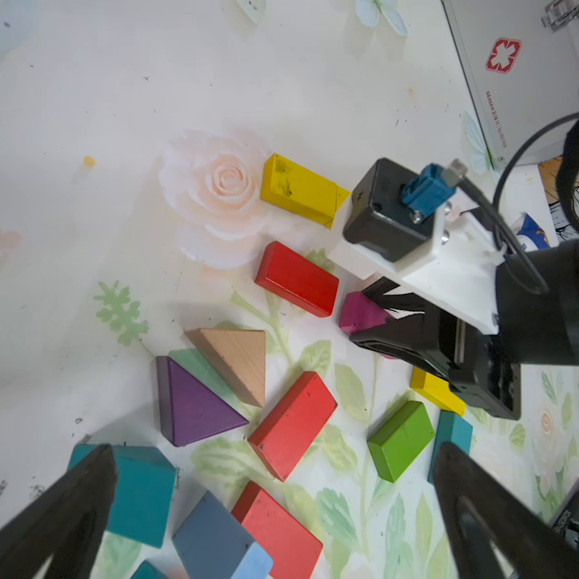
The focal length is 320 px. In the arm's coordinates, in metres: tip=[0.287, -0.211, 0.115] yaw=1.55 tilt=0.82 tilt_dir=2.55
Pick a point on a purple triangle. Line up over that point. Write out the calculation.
Purple triangle: at (197, 415)
Going straight down, the gripper lands at: (198, 415)
Error right in the image ~ 0.000 m
Error up in the image ~ 0.000 m
Image right, in the arm's axes = (cos(yaw), sin(yaw)) = (cos(1.55), sin(1.55)) = (0.021, 1.000)
Image up, in the arm's axes = (-sin(yaw), cos(yaw)) = (-1.000, 0.021)
Move = error right * image right + error up * image up = 0.000 * (0.021, 1.000) + 0.000 * (-1.000, 0.021) = (0.000, 0.000) m
Goal = tip + move = (0.287, -0.211) + (0.000, 0.000) = (0.287, -0.211) m
Length of the move = sqrt(0.000**2 + 0.000**2) = 0.000 m
Lined up before the move (within 0.02 m)? 0.000 < 0.02, so yes
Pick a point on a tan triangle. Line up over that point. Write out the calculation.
Tan triangle: at (232, 351)
Going straight down, the gripper lands at: (198, 415)
Error right in the image ~ 0.018 m
Error up in the image ~ 0.029 m
Image right, in the arm's axes = (cos(yaw), sin(yaw)) = (cos(1.55), sin(1.55)) = (0.021, 1.000)
Image up, in the arm's axes = (-sin(yaw), cos(yaw)) = (-1.000, 0.021)
Move = error right * image right + error up * image up = 0.018 * (0.021, 1.000) + 0.029 * (-1.000, 0.021) = (-0.029, 0.019) m
Goal = tip + move = (0.287, -0.211) + (-0.029, 0.019) = (0.258, -0.192) m
Length of the move = sqrt((-0.029)**2 + 0.019**2) = 0.035 m
Lined up before the move (within 0.02 m)? 0.035 >= 0.02, so no
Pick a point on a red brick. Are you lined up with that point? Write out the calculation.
Red brick: at (290, 427)
Going straight down, the gripper lands at: (198, 415)
Error right in the image ~ 0.065 m
Error up in the image ~ -0.016 m
Image right, in the arm's axes = (cos(yaw), sin(yaw)) = (cos(1.55), sin(1.55)) = (0.021, 1.000)
Image up, in the arm's axes = (-sin(yaw), cos(yaw)) = (-1.000, 0.021)
Move = error right * image right + error up * image up = 0.065 * (0.021, 1.000) + (-0.016) * (-1.000, 0.021) = (0.017, 0.065) m
Goal = tip + move = (0.287, -0.211) + (0.017, 0.065) = (0.304, -0.146) m
Length of the move = sqrt(0.017**2 + 0.065**2) = 0.067 m
Lined up (within 0.02 m)? 0.067 >= 0.02, so no
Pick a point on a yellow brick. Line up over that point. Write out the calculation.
Yellow brick: at (296, 189)
Going straight down, the gripper lands at: (198, 415)
Error right in the image ~ 0.074 m
Error up in the image ~ 0.140 m
Image right, in the arm's axes = (cos(yaw), sin(yaw)) = (cos(1.55), sin(1.55)) = (0.021, 1.000)
Image up, in the arm's axes = (-sin(yaw), cos(yaw)) = (-1.000, 0.021)
Move = error right * image right + error up * image up = 0.074 * (0.021, 1.000) + 0.140 * (-1.000, 0.021) = (-0.138, 0.077) m
Goal = tip + move = (0.287, -0.211) + (-0.138, 0.077) = (0.149, -0.134) m
Length of the move = sqrt((-0.138)**2 + 0.077**2) = 0.158 m
Lined up before the move (within 0.02 m)? 0.158 >= 0.02, so no
